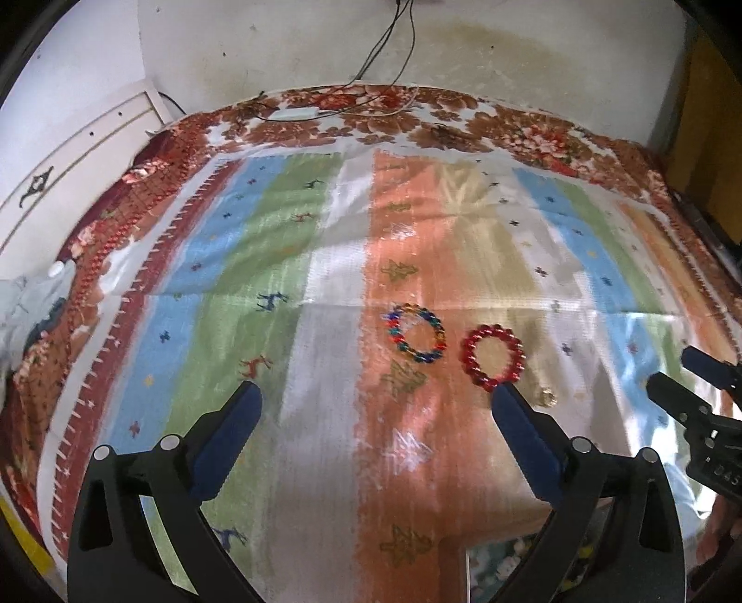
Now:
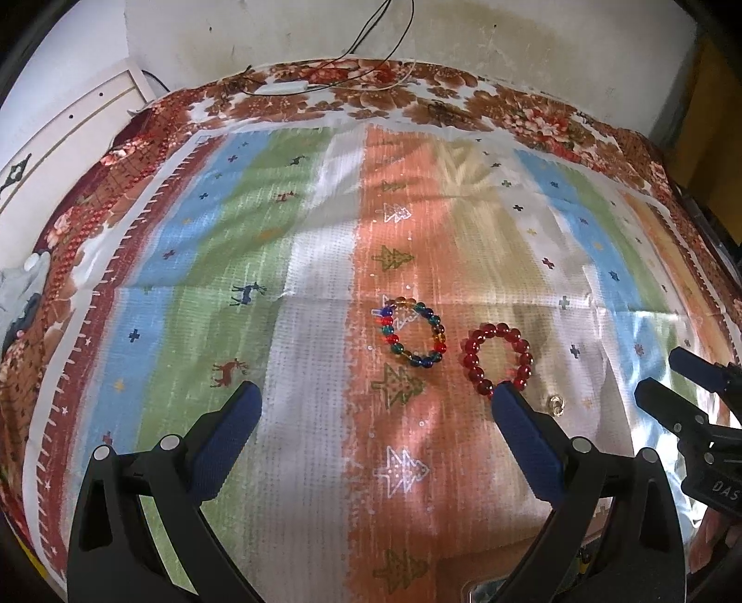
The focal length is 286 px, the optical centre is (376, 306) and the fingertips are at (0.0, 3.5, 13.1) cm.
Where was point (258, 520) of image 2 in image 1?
[276, 495]
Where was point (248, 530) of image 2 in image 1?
[267, 505]
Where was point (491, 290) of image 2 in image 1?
[487, 296]
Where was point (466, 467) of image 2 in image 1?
[465, 449]
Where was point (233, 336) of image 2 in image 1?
[258, 337]
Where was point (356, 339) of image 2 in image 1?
[367, 339]
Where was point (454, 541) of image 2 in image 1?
[455, 519]
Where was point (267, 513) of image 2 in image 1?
[285, 488]
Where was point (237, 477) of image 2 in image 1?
[259, 456]
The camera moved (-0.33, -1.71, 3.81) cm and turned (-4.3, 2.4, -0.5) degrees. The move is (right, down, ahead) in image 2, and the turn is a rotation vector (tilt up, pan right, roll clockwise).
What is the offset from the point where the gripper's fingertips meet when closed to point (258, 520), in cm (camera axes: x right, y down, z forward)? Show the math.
In image 1: (276, 495)
Lens distortion: too large to triangulate
Estimated depth ≈ 14.8 cm
Right of the camera ≈ -8.4 cm
Down from the camera ≈ 15.2 cm
Offset = (right, down, depth) - fingertips = (-8.4, 15.2, 14.8) - (0.0, 3.5, 13.1) = (-8.4, 11.7, 1.7) cm
Would the fingertips close on that exact spot? no
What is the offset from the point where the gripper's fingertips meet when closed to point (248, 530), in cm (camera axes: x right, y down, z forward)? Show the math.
In image 1: (267, 505)
Lens distortion: too large to triangulate
Estimated depth ≈ 14.1 cm
Right of the camera ≈ -9.1 cm
Down from the camera ≈ 16.0 cm
Offset = (right, down, depth) - fingertips = (-9.1, 16.0, 14.1) - (0.0, 3.5, 13.1) = (-9.1, 12.5, 1.0) cm
Would the fingertips close on that exact spot? no
